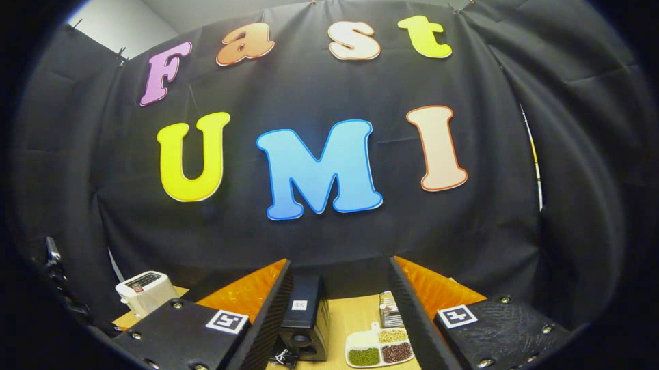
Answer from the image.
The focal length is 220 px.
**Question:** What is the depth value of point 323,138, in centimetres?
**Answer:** 60.7 centimetres.

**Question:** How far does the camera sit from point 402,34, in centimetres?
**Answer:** 59.5 centimetres.

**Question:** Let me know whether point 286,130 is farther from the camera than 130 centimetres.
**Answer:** No.

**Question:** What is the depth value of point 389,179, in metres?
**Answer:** 0.609 metres.

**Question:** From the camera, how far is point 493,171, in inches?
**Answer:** 22.9 inches.

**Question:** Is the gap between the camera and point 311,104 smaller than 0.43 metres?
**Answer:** No.

